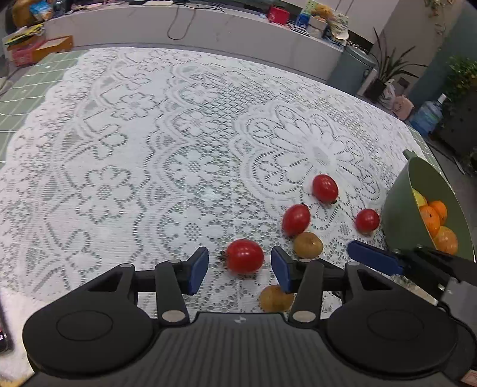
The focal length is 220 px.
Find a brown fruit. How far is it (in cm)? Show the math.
Position in the image: (308, 245)
Opposite edges: (294, 252), (320, 239)
Span in pixels = √((320 − 294)² + (252 − 239)²) = 29 px
Physical span ≈ 2.7 cm
Depth = focal length × physical span ÷ span in pixels = 220 × 2.7 ÷ 29 = 20.5 cm
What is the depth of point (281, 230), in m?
0.220
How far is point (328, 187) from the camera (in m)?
0.237
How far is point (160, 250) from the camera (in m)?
0.178
